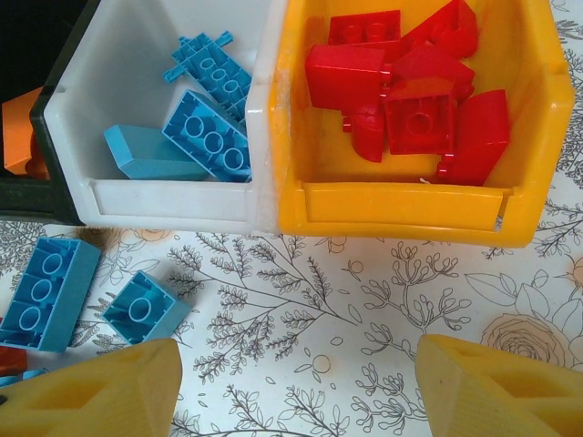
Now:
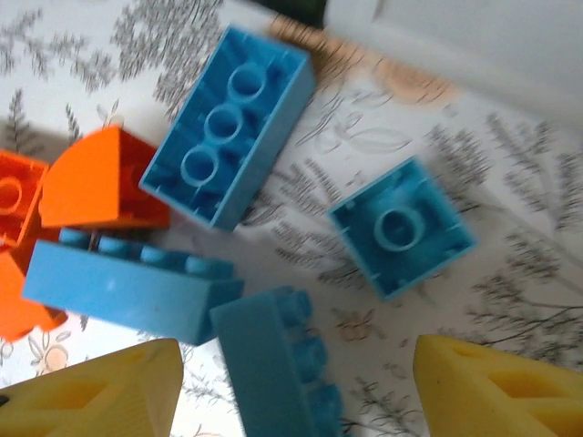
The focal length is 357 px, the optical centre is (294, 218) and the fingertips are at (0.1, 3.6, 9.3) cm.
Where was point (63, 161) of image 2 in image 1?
out of view
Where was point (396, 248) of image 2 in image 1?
[138, 320]
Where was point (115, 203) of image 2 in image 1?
out of view
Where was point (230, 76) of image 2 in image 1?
[43, 263]
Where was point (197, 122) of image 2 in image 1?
[27, 294]
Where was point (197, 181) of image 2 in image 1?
[28, 327]
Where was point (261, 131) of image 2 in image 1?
[62, 285]
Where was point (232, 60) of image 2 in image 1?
[44, 254]
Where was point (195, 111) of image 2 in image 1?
[25, 288]
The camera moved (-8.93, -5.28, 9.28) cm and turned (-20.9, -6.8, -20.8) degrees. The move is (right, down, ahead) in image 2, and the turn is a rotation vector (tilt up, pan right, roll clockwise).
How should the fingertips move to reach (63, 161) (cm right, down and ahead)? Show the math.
Same point in image 1: out of view, so can't triangulate
Depth by eye ≈ 11.7 cm
Right of the camera = (x − centre x) × depth / focal length = (63 − 294) × 11.7 / 357 = -7.6 cm
Down from the camera = (y − centre y) × depth / focal length = (161 − 218) × 11.7 / 357 = -1.9 cm
From the fingertips = (right, down, depth) − fingertips = (-7.6, -1.9, 11.7) − (0.1, 3.6, 9.3) = (-7.7, -5.5, 2.4) cm
Between the fingers? no
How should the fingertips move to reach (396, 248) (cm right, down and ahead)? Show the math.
Same point in image 1: (138, 320)
Lens distortion: small
Without the rotation = (138, 320) rotated by (20.9, 6.8, 20.8) degrees = (185, 137)
Parallax in x = 185 − 396 = -211 px
Pixels from centre = 185 − 294 = -109 px
Depth = (focal length × move right − pixels from centre × move ahead) / parallax = (357 × (-8.93) − (-109) × 9.28) / (-211) = (-3188.01 − (-1011.52)) / (-211) = -2176.49 / (-211) = 10.3 cm
Right of the camera = (x − centre x) × depth / focal length = (396 − 294) × 10.3 / 357 = 2.9 cm
Down from the camera = (y − centre y) × depth / focal length = (248 − 218) × 10.3 / 357 = 0.9 cm
From the fingertips = (right, down, depth) − fingertips = (2.9, 0.9, 10.3) − (0.1, 3.6, 9.3) = (2.8, -2.7, 1.0) cm
Between the fingers? no
